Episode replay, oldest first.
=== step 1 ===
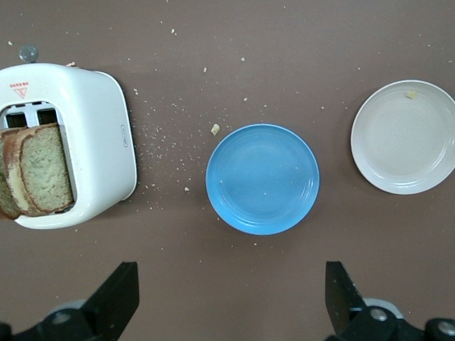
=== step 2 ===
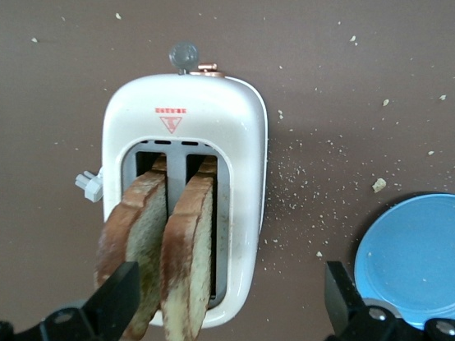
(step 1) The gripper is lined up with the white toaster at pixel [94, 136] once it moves twenty-one centimetres to the left and five centimetres up.
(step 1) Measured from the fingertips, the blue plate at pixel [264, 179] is forty-one centimetres away.
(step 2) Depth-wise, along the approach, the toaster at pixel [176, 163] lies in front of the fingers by ten centimetres.
